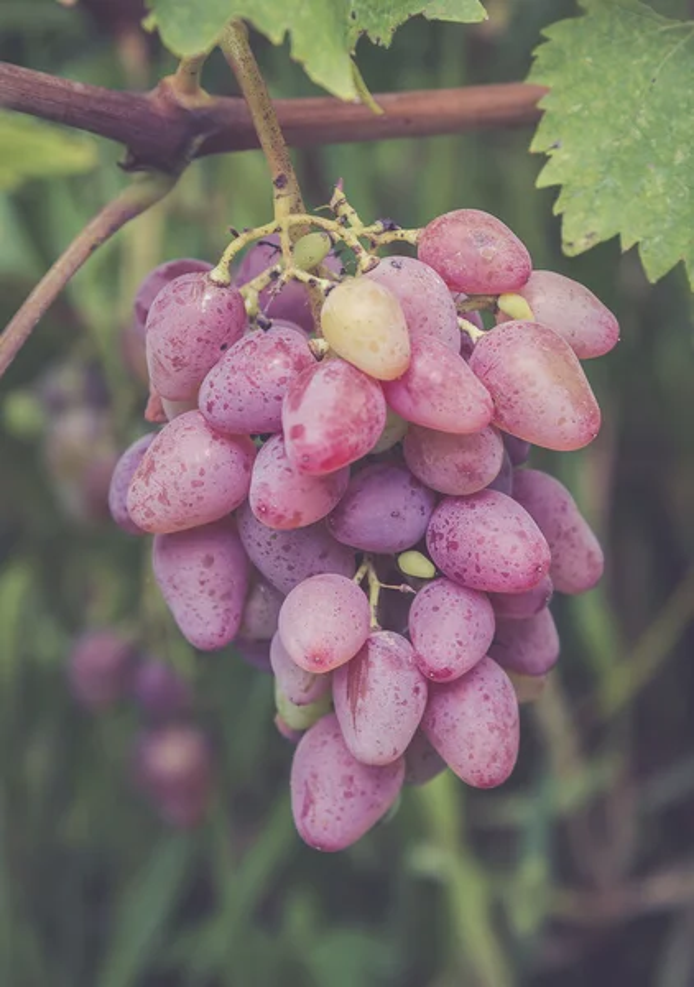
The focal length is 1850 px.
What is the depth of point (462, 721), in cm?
45.8
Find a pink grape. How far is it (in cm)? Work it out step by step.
Position in the image: (337, 788)
Opposite edges: (321, 719), (351, 844)
Span in pixels = sqrt((351 - 321)^2 + (844 - 719)^2) = 129 px
Physical span: about 3.3 cm
Distance from the camera = focal length * physical span / span in pixels = 1850 * 3.3 / 129 = 47.3 cm
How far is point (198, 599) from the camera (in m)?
0.475
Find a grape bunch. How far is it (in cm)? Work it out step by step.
Position in the image: (372, 495)
Opposite edges: (342, 224), (382, 816)
Span in pixels = sqrt((382 - 342)^2 + (816 - 224)^2) = 593 px
Physical span: about 14.6 cm
Distance from the camera = focal length * physical span / span in pixels = 1850 * 14.6 / 593 = 45.5 cm
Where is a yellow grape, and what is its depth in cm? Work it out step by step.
Position in the image: (367, 328)
Opposite edges: (337, 285), (400, 375)
Span in pixels = sqrt((400 - 337)^2 + (375 - 285)^2) = 110 px
Physical span: about 2.6 cm
Distance from the camera = focal length * physical span / span in pixels = 1850 * 2.6 / 110 = 43.7 cm
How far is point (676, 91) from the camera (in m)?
0.526
